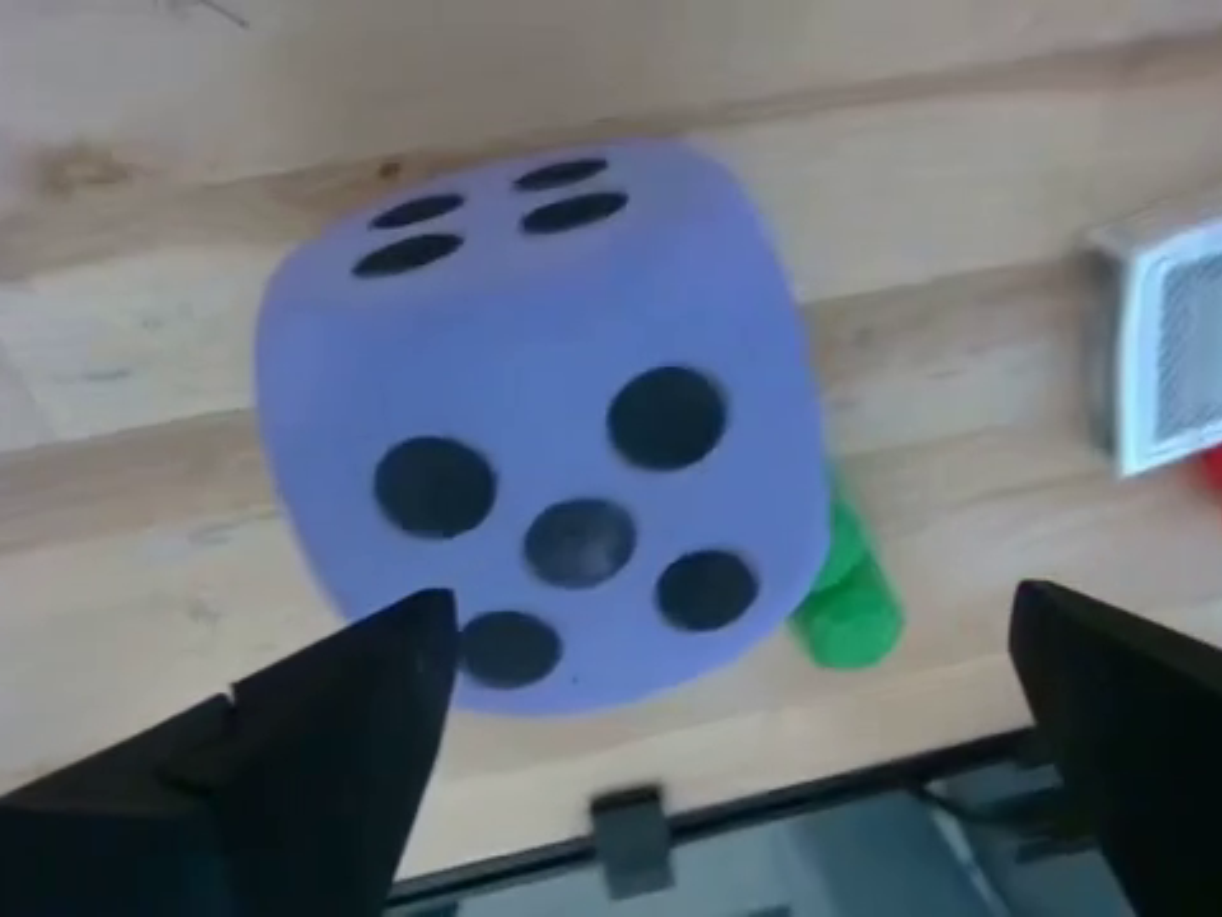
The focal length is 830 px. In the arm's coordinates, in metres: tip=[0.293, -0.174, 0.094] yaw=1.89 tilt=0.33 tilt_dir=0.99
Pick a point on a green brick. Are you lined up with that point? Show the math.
Green brick: pixel (851, 607)
Spot straight below the gripper: (698, 534)
Offset right in the image ≈ 0.052 m
Offset up in the image ≈ -0.068 m
Image right, in the arm's axes = (cos(yaw), sin(yaw)) = (cos(1.89), sin(1.89)) = (-0.314, 0.949)
Image up, in the arm's axes = (-sin(yaw), cos(yaw)) = (-0.949, -0.314)
Move = offset right × image right + offset up × image up = 0.052 × (-0.314, 0.949) + (-0.068) × (-0.949, -0.314) = (0.048, 0.071) m
New position = tip + move = (0.293, -0.174) + (0.048, 0.071) = (0.341, -0.103) m
Distance to move = √(0.048² + 0.071²) = 0.086 m
Lined up (within 0.02 m)? 0.086 ≥ 0.02, so no
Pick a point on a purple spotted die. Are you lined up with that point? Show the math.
Purple spotted die: pixel (558, 421)
Spot straight below the gripper: (698, 534)
Offset right in the image ≈ -0.019 m
Offset up in the image ≈ 0.021 m
Image right, in the arm's axes = (cos(yaw), sin(yaw)) = (cos(1.89), sin(1.89)) = (-0.314, 0.949)
Image up, in the arm's axes = (-sin(yaw), cos(yaw)) = (-0.949, -0.314)
Move = offset right × image right + offset up × image up = -0.019 × (-0.314, 0.949) + 0.021 × (-0.949, -0.314) = (-0.014, -0.025) m
New position = tip + move = (0.293, -0.174) + (-0.014, -0.025) = (0.279, -0.199) m
Distance to move = √((-0.014)² + (-0.025)²) = 0.029 m
Lined up (within 0.02 m)? 0.029 ≥ 0.02, so no
